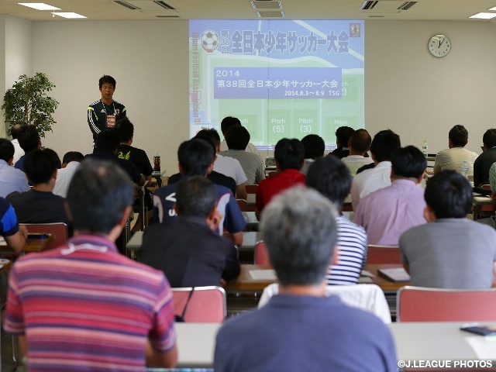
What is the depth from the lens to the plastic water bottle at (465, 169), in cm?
824.6
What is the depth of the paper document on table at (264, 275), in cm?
345.3
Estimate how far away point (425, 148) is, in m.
12.828
